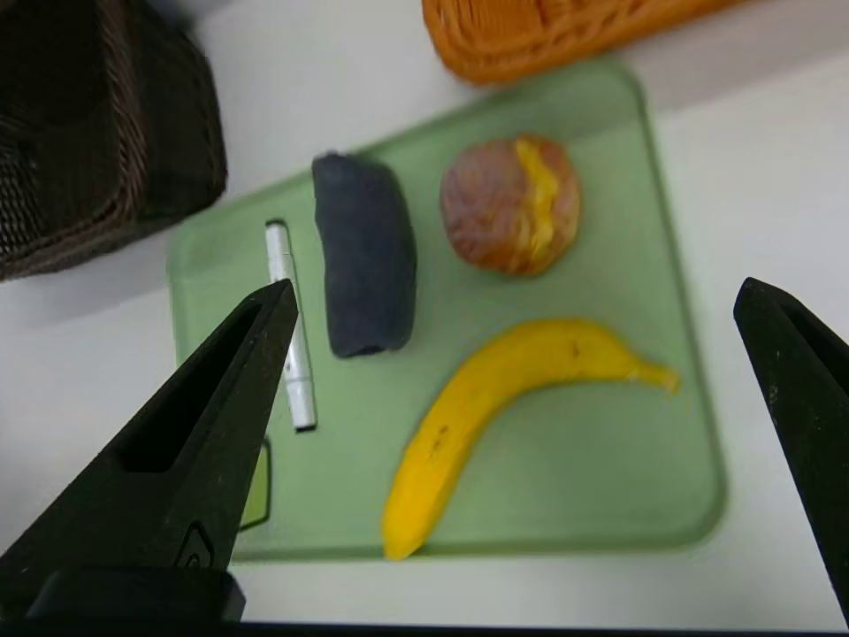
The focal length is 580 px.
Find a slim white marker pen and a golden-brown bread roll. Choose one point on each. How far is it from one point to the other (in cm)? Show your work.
Slim white marker pen: at (280, 264), depth: about 40.7 cm
Golden-brown bread roll: at (508, 187), depth: about 29.0 cm
Offset across the image: about 15.5 cm
Depth offset = 40.7 - 29.0 = 11.7 cm
Total distance = sqrt(offset across the image^2 + depth offset^2) = sqrt(15.5^2 + 11.7^2) = 19.4 cm
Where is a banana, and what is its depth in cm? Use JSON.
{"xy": [563, 350], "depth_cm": 29.6}
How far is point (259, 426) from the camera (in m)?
0.098
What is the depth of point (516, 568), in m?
0.339
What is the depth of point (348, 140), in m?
0.404
